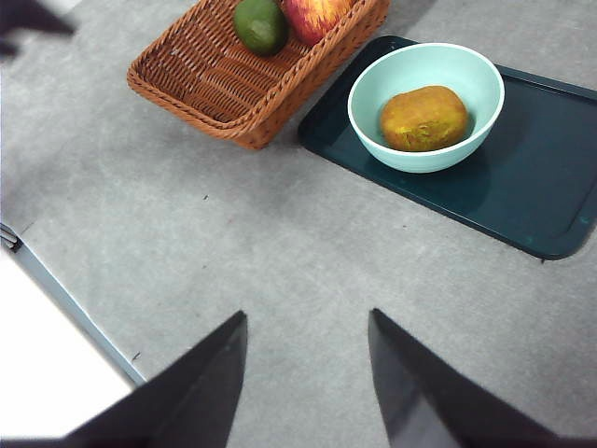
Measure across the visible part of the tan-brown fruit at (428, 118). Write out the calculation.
Real size: about 6.9 cm
Edges: (381, 132), (465, 108)
Size in pixels = sqrt((465 - 381)^2 + (132 - 108)^2) = 87 px
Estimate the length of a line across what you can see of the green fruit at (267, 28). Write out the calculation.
Real size: about 6.0 cm
Edges: (234, 28), (288, 28)
Size in pixels = 288 - 234 = 54 px
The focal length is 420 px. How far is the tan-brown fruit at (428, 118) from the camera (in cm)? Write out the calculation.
Depth = focal length * real size / size in pixels = 420 * 6.9 / 87 = 33.3 cm
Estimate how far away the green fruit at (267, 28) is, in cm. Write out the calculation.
Depth = focal length * real size / size in pixels = 420 * 6.0 / 54 = 46.7 cm
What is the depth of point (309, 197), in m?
0.391
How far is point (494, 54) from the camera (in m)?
0.420
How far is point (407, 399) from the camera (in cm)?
8.7
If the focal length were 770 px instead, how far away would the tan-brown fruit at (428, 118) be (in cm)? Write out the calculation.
Depth = focal length * real size / size in pixels = 770 * 6.9 / 87 = 61.1 cm
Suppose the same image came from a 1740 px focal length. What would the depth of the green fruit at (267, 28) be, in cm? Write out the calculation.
Depth = focal length * real size / size in pixels = 1740 * 6.0 / 54 = 193.3 cm
